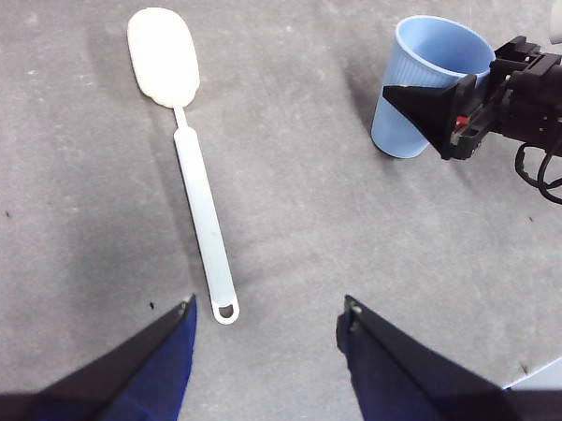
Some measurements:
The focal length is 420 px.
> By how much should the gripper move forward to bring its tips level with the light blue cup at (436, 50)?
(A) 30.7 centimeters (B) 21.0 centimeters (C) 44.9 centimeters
(A)
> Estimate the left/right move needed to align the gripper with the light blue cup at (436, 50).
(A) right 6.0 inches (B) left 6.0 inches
(A)
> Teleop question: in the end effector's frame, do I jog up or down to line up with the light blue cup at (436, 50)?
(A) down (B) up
(B)
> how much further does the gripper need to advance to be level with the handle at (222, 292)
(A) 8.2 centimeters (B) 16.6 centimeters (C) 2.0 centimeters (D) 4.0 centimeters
(B)
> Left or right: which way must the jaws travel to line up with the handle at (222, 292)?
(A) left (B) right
(A)
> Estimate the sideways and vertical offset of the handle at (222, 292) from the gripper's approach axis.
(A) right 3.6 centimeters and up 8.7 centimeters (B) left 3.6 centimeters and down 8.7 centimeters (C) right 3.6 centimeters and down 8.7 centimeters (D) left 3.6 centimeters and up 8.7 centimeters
(B)
